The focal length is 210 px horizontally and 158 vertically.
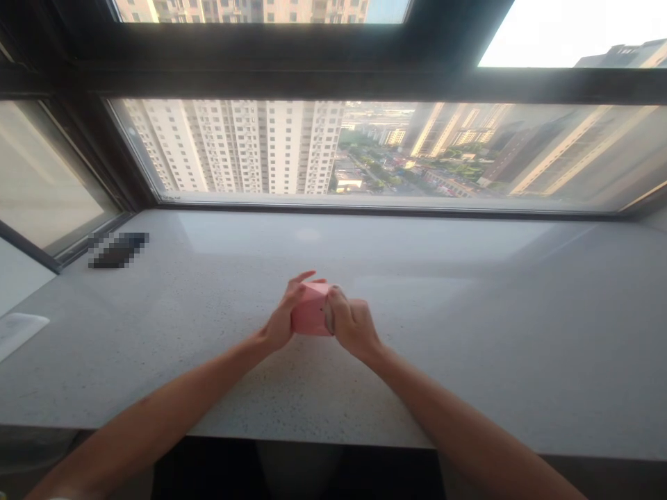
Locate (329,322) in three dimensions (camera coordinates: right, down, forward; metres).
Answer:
(-0.009, 0.139, 0.321)

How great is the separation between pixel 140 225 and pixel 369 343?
2.498ft

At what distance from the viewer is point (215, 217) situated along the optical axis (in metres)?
0.677

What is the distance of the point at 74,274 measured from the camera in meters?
0.387

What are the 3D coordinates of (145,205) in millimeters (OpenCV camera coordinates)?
(-671, -216, 631)

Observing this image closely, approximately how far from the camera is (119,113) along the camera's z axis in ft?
1.463

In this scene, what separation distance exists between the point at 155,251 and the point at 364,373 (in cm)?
60.3

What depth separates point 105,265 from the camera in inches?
16.68

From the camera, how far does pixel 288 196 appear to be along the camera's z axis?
789mm

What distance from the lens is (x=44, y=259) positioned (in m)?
0.344

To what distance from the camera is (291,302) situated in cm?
30.4

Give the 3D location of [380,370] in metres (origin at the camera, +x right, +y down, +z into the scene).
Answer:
(0.058, 0.213, 0.316)

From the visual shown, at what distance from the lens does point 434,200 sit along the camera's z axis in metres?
0.960

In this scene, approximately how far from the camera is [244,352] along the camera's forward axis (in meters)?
0.278

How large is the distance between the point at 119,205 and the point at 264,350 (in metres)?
0.787
